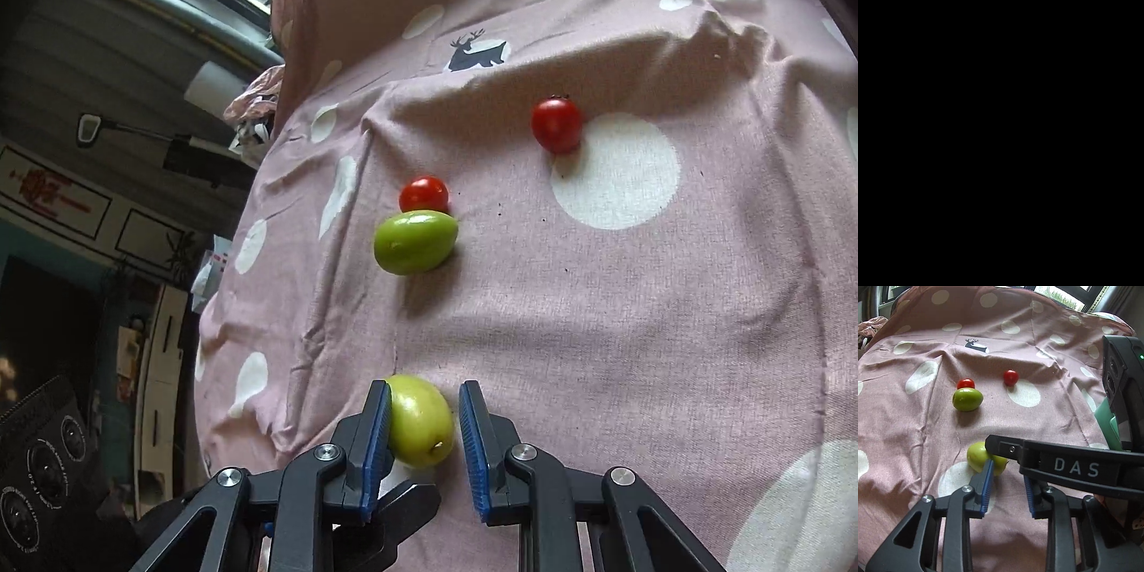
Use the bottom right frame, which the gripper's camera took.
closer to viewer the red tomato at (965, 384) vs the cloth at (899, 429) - the cloth
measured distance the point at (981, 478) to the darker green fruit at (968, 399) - 109 mm
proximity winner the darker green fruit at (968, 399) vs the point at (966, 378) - the darker green fruit at (968, 399)
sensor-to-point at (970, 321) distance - 347 mm
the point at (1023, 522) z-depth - 115 mm
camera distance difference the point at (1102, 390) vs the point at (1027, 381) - 96 mm
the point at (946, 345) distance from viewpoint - 226 mm
